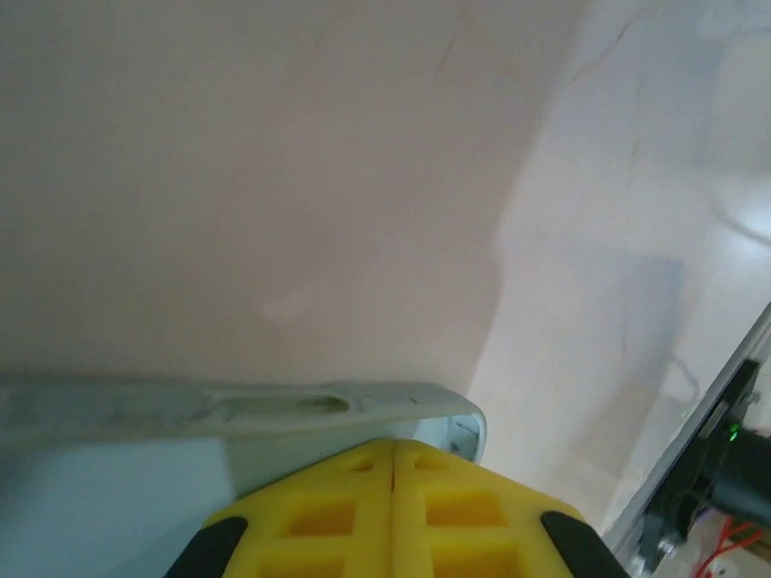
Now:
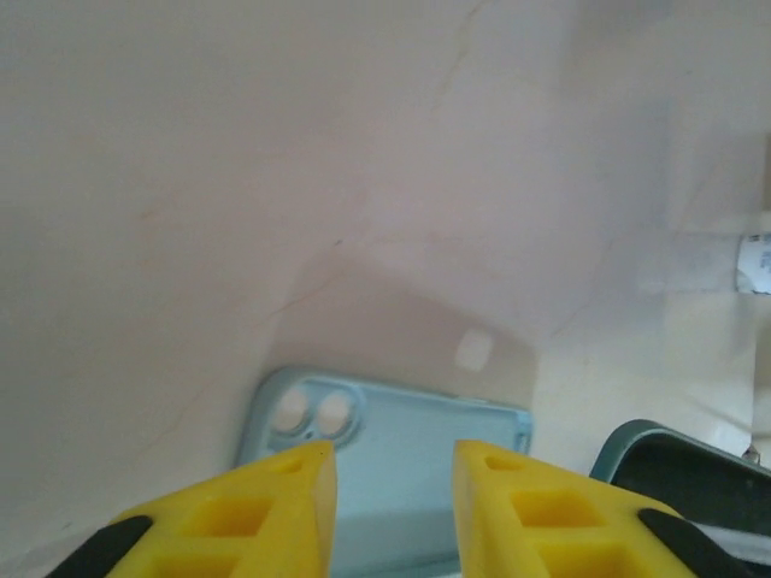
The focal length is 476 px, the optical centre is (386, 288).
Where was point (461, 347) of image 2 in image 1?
[247, 121]
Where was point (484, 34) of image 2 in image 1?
out of view
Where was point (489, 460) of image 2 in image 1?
on the gripper
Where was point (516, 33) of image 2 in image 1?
out of view
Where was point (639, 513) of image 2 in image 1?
on the gripper
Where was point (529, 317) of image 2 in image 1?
[507, 23]
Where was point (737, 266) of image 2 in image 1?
out of view
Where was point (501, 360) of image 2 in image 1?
[422, 157]
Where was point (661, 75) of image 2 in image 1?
out of view
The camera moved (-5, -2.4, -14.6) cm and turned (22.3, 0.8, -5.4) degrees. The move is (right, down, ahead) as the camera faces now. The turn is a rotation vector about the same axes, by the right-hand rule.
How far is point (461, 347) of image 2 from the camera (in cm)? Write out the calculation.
In image 1: (247, 121)
Lens distortion: small
Without the rotation = (247, 121) rotated by (-22.3, -0.8, 5.4) degrees = (255, 300)
Shift in x = 255 - 461 = -206 px
Pixels from centre = 255 - 386 = -131 px
Depth = (focal length × move right - pixels from centre × move ahead) / shift = (476 × (-5) - (-131) × (-14.6)) / (-206) = (-2380 - 1912.6) / (-206) = -4292.6 / (-206) = 20.8 cm
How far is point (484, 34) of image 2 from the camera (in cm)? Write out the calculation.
In image 1: out of view, so can't triangulate
Depth by eye ≈ 20.6 cm
